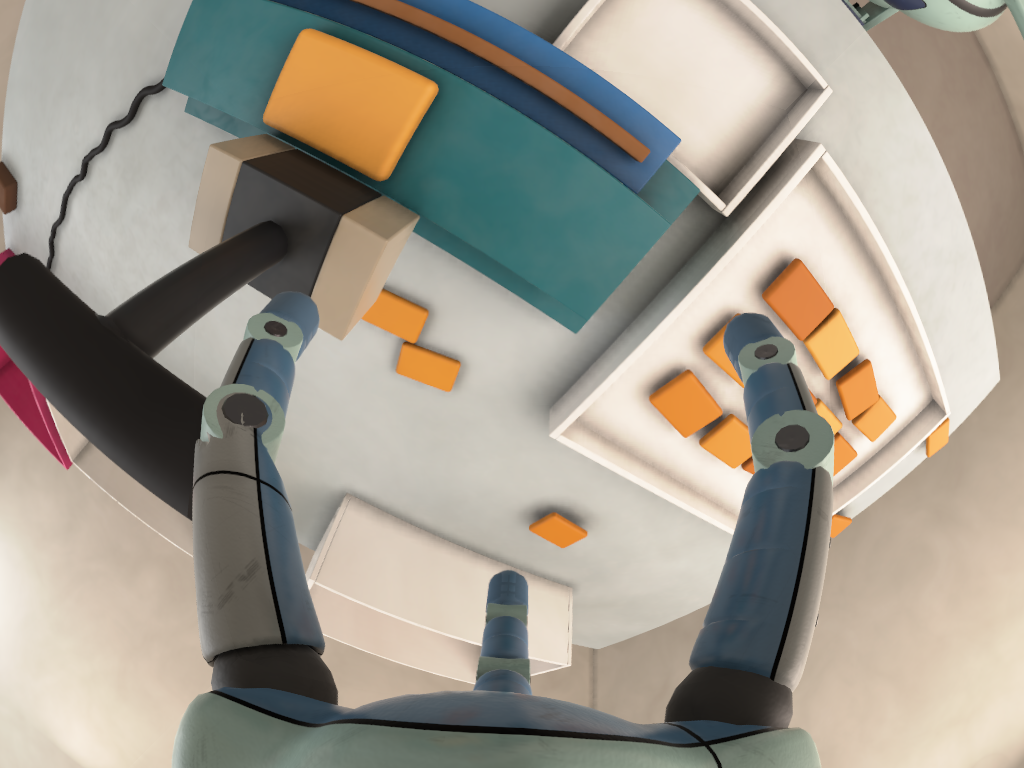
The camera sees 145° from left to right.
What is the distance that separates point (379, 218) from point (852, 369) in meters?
0.687

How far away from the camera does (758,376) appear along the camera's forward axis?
85 millimetres

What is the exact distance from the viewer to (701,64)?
12.24 inches

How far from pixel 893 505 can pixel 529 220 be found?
2.083 m

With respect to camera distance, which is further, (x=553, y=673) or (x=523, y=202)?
(x=553, y=673)

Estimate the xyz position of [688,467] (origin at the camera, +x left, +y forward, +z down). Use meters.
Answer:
(-0.311, 0.658, 0.147)

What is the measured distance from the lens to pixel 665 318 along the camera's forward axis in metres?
0.447

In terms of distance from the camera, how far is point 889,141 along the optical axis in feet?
0.994

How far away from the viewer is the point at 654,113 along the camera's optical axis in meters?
0.355

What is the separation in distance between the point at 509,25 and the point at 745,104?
0.277 meters

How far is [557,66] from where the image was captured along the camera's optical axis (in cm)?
27.1

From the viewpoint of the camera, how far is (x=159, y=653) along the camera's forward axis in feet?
3.395

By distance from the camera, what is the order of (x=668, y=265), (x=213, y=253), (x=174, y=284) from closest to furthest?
(x=174, y=284), (x=213, y=253), (x=668, y=265)

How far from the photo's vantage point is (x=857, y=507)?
28.58 inches

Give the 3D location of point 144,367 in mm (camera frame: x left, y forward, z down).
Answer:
(158, 124, -7)

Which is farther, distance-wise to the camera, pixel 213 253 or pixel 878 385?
pixel 878 385

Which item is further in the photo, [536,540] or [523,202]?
[536,540]

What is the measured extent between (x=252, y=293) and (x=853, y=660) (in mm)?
2341

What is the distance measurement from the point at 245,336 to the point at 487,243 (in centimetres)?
27.6

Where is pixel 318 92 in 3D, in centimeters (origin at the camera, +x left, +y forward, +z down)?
(15.6, 24.2, -23.5)

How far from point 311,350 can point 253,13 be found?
49.0 centimetres

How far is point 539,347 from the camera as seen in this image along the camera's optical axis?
1.822ft

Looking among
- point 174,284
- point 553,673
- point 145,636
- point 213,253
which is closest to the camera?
point 174,284
